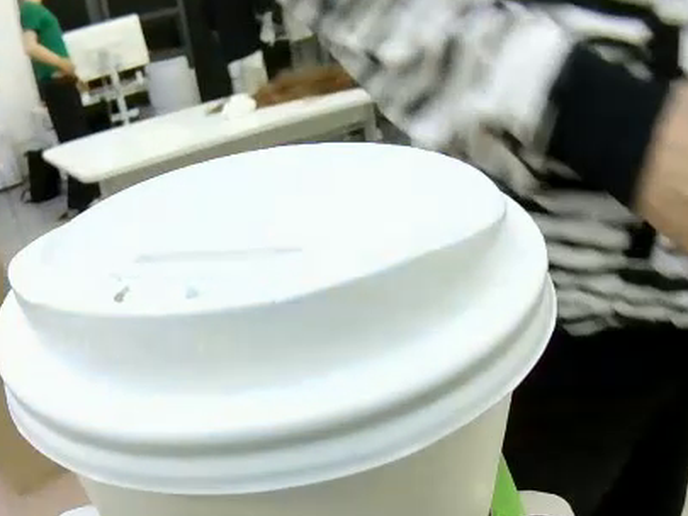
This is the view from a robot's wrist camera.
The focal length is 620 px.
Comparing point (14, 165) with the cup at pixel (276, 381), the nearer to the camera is the cup at pixel (276, 381).
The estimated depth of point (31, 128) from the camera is 18.2 ft.
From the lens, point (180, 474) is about 0.2 ft away.
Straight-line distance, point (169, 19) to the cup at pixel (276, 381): 22.7 ft.
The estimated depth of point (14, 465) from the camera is 1.4 ft.
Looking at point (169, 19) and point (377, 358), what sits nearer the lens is point (377, 358).
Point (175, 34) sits 20.6 ft from the camera.
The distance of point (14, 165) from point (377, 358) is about 19.7 ft.
